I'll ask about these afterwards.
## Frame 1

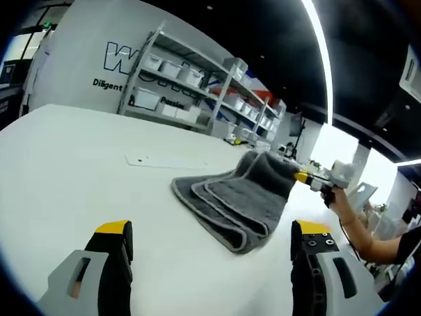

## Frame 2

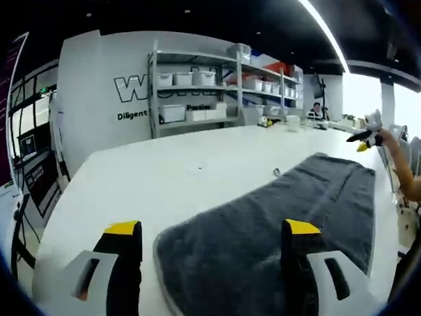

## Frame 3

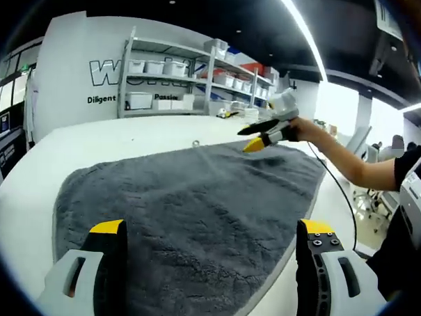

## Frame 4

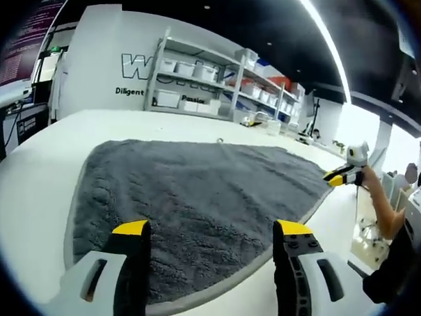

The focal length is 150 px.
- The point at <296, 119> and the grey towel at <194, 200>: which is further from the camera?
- The point at <296, 119>
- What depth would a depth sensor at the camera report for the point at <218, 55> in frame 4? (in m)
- 2.19 m
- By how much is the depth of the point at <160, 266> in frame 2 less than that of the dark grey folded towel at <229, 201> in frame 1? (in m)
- 0.12 m
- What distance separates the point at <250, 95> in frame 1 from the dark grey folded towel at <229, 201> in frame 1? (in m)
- 3.60 m
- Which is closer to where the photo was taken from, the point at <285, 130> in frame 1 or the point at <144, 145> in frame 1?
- The point at <144, 145> in frame 1
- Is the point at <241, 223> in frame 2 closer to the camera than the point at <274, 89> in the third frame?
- Yes
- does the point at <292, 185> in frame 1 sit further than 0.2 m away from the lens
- Yes
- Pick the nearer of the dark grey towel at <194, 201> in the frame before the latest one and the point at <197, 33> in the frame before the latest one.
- The dark grey towel at <194, 201> in the frame before the latest one
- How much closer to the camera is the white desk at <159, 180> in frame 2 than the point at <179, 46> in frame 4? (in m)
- 1.51 m
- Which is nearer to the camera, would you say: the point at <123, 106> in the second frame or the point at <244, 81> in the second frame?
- The point at <123, 106> in the second frame
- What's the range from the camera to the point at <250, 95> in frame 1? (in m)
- 3.34 m
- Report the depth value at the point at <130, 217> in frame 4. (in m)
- 0.12 m
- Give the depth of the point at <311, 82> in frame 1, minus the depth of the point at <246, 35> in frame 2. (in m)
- 0.39 m
